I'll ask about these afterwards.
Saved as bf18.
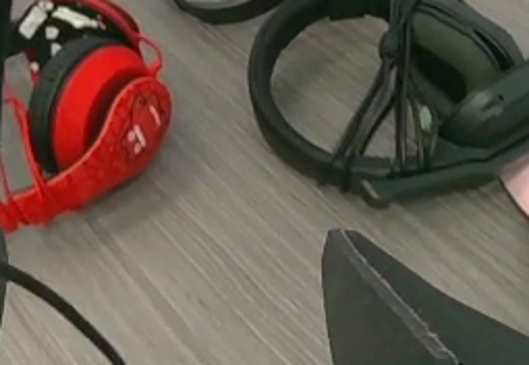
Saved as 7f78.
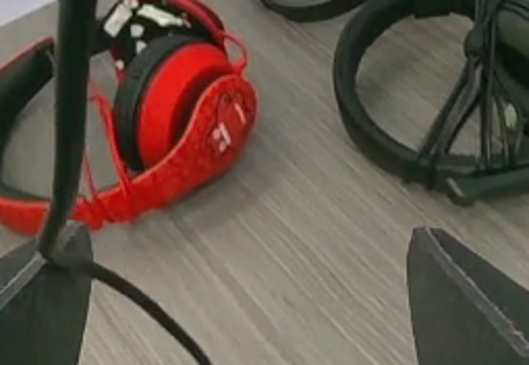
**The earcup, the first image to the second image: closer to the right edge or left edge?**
right edge

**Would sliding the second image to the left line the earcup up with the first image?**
yes

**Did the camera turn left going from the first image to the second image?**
yes

